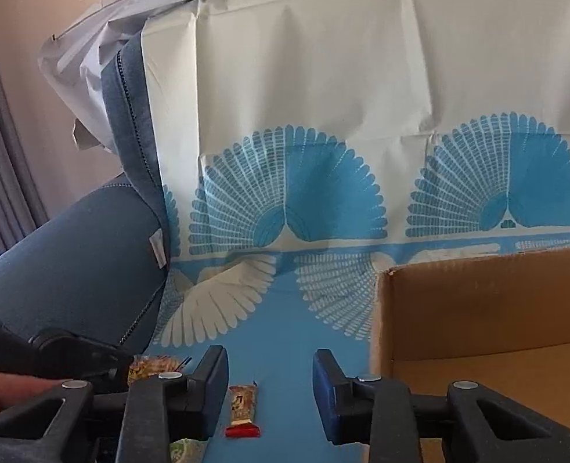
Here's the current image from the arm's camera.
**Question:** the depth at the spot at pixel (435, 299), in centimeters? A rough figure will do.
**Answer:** 34

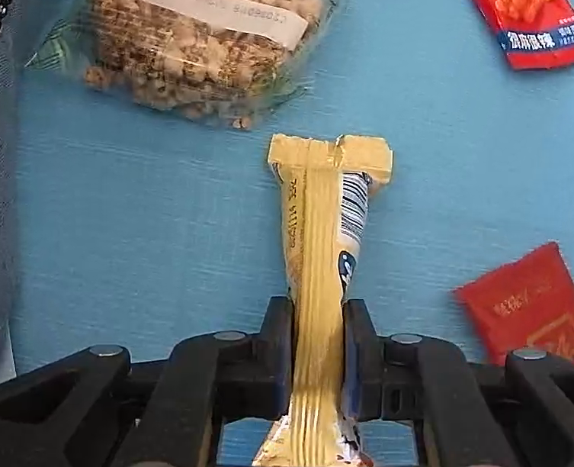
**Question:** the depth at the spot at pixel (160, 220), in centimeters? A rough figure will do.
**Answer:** 18

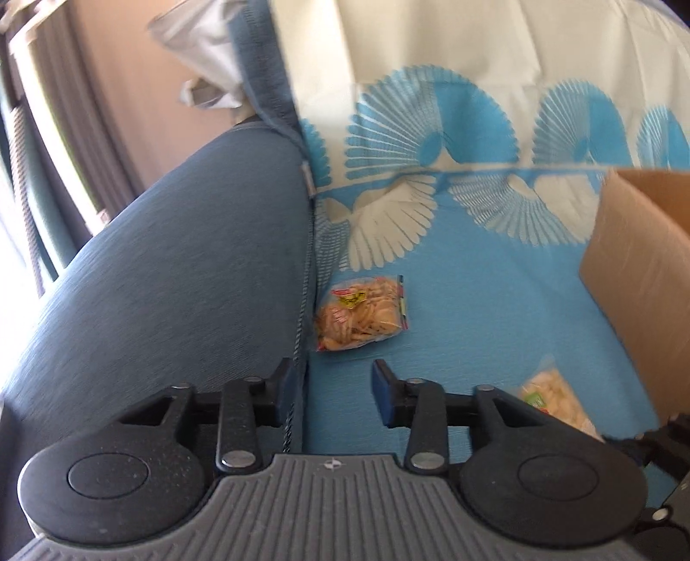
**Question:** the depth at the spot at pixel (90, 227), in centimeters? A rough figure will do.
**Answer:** 46

